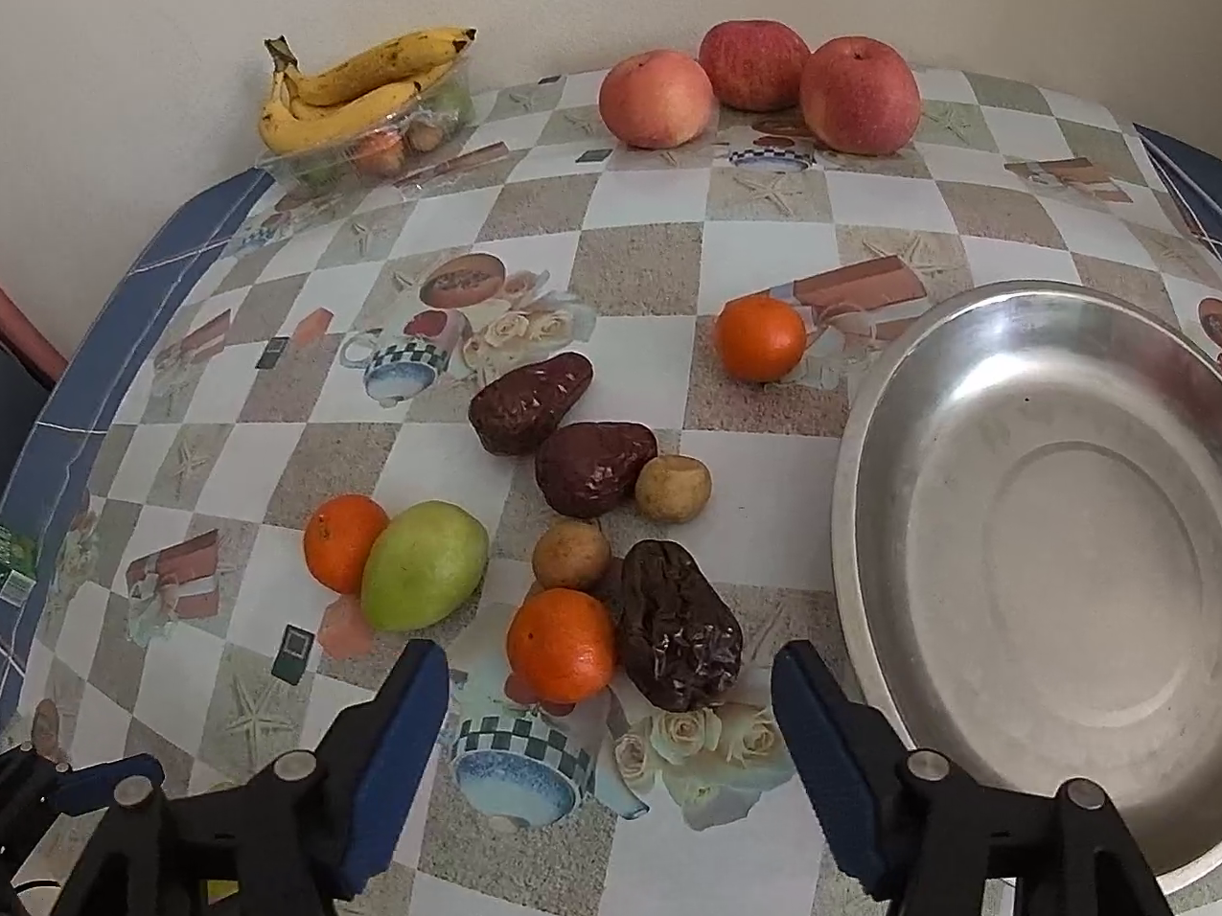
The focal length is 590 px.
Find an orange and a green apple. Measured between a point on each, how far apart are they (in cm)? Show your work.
Orange: pixel (562, 632), depth ≈ 16.9 cm
Green apple: pixel (424, 567), depth ≈ 18.6 cm
Difference in the image plane ≈ 5.0 cm
Depth difference = 18.6 − 16.9 = 1.7 cm
Distance = √(difference in the image plane² + depth difference²) = √(5.0² + 1.7²) = 5.3 cm
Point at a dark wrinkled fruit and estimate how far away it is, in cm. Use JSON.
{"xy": [680, 636], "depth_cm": 15.7}
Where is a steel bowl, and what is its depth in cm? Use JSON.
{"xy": [1073, 541], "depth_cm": 16.7}
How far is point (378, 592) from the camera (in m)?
0.188
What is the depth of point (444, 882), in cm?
16.5
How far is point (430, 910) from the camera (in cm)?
16.0
